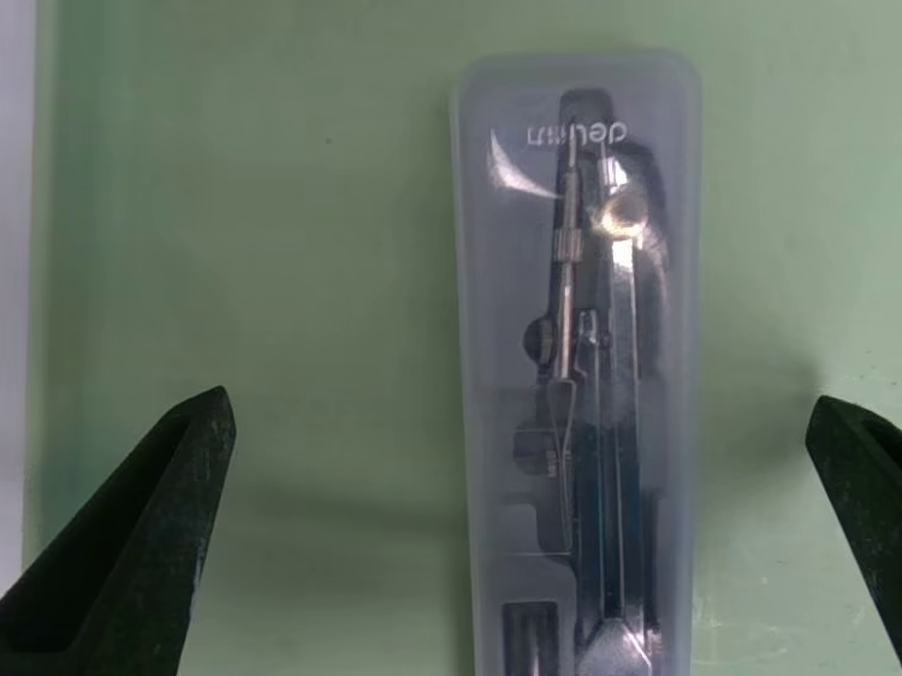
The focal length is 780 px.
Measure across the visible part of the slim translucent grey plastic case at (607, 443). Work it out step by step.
Actual size ≈ 3.8 cm
Endpoints: (467, 443), (692, 443)
Size in the image = 692 − 467 = 225 px
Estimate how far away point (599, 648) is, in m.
0.131
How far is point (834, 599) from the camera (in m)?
0.139
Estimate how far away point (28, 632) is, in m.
0.075
